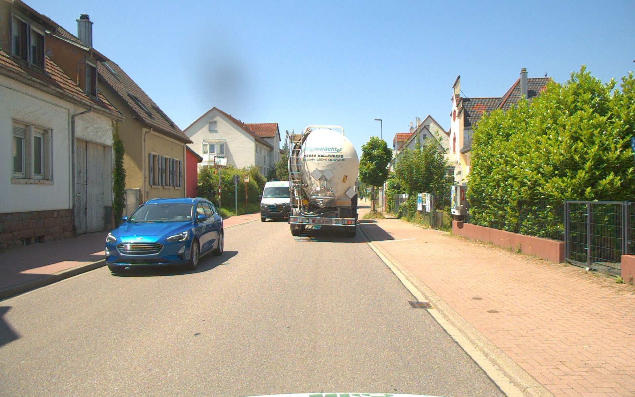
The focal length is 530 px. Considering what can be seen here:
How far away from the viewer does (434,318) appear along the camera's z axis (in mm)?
6899

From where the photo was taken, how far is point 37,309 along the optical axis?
7.75 metres

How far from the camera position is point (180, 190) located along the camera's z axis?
110 feet

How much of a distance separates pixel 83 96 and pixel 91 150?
230 cm

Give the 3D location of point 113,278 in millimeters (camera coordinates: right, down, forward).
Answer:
(-4187, 1578, 10706)

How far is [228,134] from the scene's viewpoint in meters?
69.8

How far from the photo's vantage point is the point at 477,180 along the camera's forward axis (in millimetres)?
17051

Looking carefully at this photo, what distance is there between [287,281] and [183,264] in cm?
274

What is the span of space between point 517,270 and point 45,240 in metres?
13.8

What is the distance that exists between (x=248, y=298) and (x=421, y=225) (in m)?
19.5

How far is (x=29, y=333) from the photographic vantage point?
6339mm

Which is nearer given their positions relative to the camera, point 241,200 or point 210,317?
point 210,317

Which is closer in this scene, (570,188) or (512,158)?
(570,188)

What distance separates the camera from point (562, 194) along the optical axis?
11.5 m

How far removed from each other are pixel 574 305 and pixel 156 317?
18.4 feet

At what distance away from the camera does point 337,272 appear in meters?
10.9

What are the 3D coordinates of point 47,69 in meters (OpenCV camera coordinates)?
(-8.97, -3.89, 17.38)

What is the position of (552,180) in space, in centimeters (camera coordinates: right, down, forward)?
(501, -31, 1163)

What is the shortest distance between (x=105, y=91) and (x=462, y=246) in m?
19.1

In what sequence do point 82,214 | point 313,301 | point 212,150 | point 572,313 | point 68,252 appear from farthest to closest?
point 212,150 > point 82,214 > point 68,252 > point 313,301 > point 572,313

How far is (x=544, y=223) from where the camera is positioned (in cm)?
1282

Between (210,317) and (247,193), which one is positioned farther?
(247,193)

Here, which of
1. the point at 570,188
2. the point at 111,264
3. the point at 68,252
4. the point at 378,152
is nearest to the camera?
the point at 570,188
